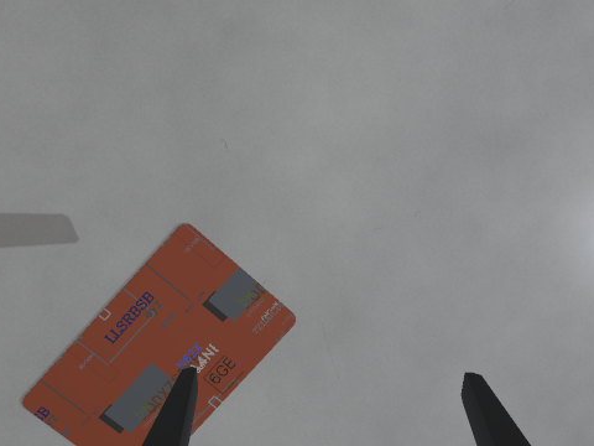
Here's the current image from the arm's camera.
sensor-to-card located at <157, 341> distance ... 214mm.
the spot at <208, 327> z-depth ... 216mm.
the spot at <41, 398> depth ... 210mm.
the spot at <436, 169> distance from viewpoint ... 220mm.
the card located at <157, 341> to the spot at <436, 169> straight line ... 114mm.
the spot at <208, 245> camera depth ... 210mm.
